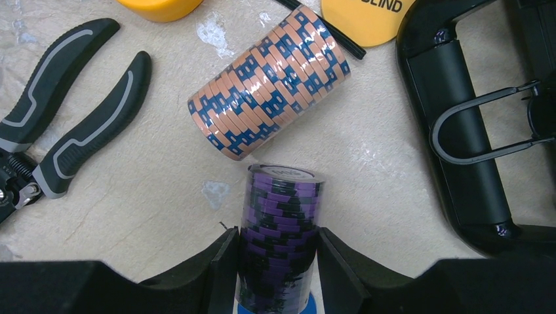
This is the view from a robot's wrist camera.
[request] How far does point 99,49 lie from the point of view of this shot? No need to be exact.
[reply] 16cm
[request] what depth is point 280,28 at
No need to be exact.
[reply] 12cm
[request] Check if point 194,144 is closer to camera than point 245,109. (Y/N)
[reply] N
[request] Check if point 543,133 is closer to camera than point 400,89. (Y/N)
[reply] Y
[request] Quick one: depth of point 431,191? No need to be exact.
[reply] 16cm
